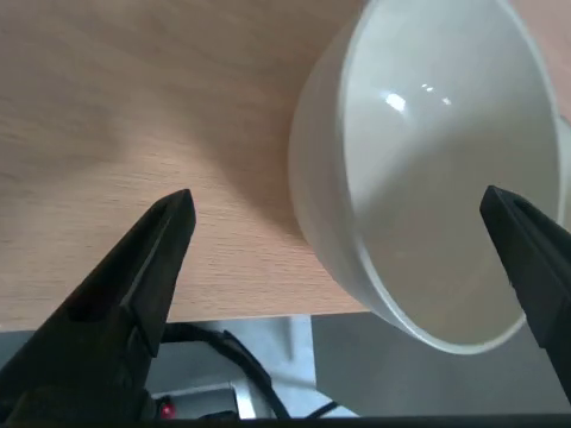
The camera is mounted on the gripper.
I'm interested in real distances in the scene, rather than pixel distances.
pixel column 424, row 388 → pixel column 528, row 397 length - 198 millimetres
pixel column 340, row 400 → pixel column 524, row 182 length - 879 millimetres
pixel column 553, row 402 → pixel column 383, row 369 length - 339 millimetres
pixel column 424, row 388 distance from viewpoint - 671 millimetres
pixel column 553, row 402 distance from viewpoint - 474 millimetres
